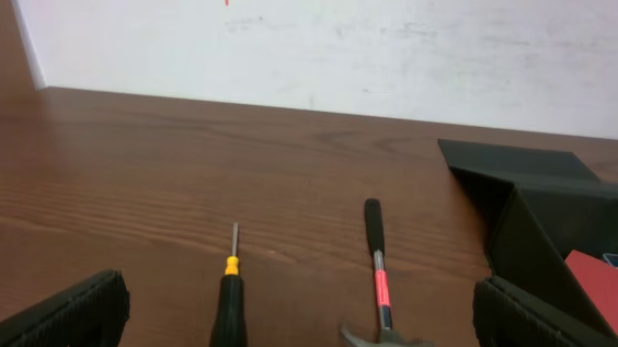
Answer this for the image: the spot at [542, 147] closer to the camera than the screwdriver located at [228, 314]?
No

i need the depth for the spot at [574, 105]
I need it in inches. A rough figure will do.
22 in

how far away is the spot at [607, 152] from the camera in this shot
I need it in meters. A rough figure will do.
0.54 m

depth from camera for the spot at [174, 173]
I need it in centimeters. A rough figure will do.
44 cm

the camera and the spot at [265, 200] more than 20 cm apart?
Yes

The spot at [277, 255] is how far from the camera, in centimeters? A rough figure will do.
33 cm

